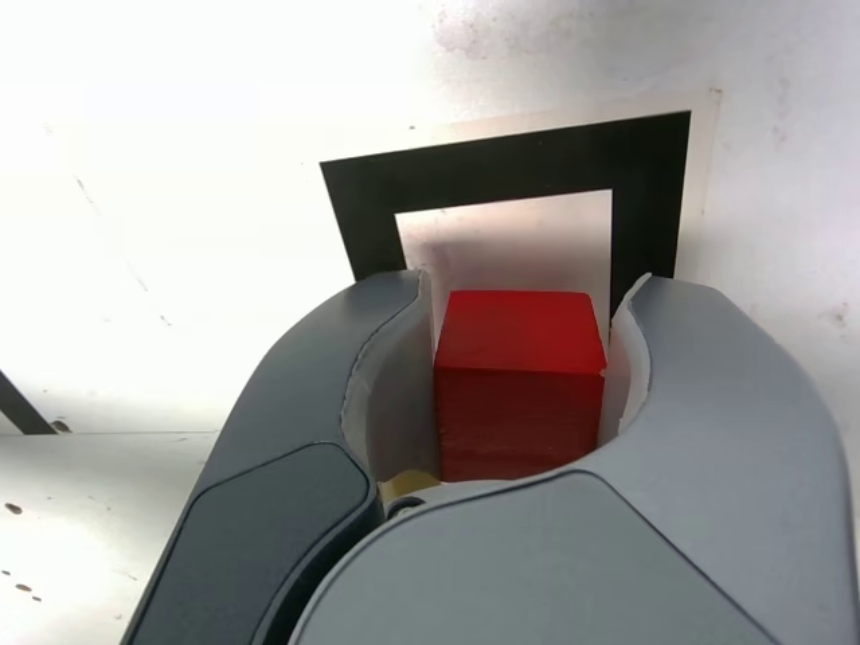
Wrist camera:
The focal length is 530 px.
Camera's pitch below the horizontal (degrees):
52
